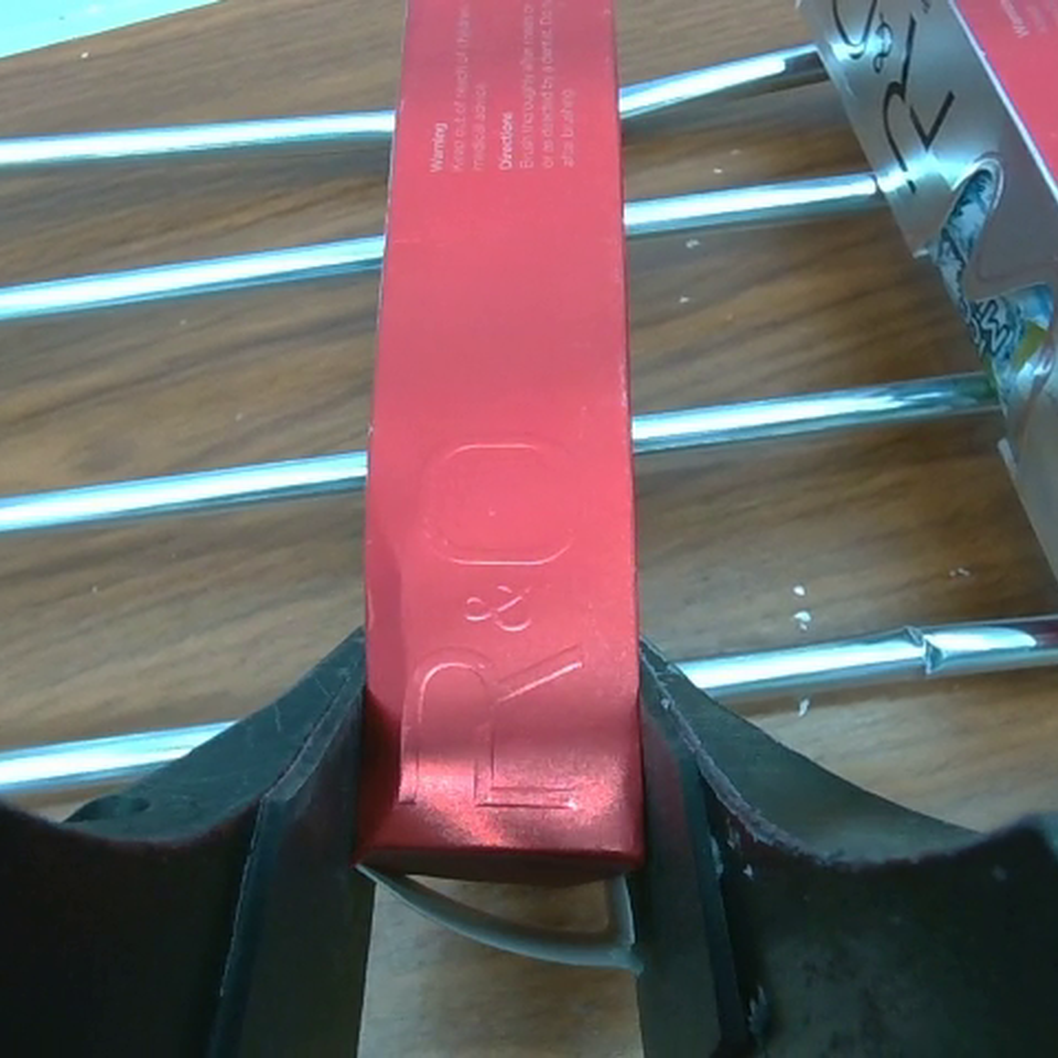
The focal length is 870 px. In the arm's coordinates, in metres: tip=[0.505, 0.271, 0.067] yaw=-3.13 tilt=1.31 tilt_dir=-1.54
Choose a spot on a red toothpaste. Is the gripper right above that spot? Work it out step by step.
Red toothpaste: pixel (501, 441)
Spot straight below the gripper: (498, 646)
Error right in the picture ≈ 0.004 m
Error up in the picture ≈ 0.020 m
Picture right, in the arm's axes = (cos(yaw), sin(yaw)) = (cos(-3.13), sin(-3.13)) = (-1.000, -0.012)
Picture up, in the arm's axes = (-sin(yaw), cos(yaw)) = (0.012, -1.000)
Move = error right × picture right + error up × picture up = 0.004 × (-1.000, -0.012) + 0.020 × (0.012, -1.000) = (-0.004, -0.020) m
New position = tip + move = (0.505, 0.271) + (-0.004, -0.020) = (0.501, 0.251) m
Distance to move = √((-0.004)² + (-0.020)²) = 0.02040 m
Lined up (within 0.02 m)? 0.02040 ≥ 0.02, so no
